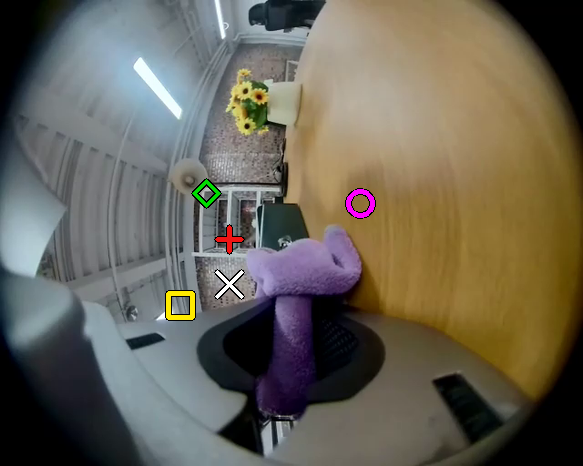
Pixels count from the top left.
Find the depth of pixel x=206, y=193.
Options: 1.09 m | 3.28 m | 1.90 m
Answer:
1.90 m
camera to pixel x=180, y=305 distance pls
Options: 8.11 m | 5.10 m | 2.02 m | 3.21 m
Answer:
2.02 m
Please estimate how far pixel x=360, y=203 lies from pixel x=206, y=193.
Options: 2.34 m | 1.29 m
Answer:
2.34 m
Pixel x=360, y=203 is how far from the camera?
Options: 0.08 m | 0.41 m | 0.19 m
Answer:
0.08 m
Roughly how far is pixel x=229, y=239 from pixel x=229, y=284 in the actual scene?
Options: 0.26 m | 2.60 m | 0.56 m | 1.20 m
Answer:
1.20 m
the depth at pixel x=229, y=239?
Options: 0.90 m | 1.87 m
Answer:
1.87 m
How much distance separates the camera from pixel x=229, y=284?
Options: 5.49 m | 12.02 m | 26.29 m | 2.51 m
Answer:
2.51 m
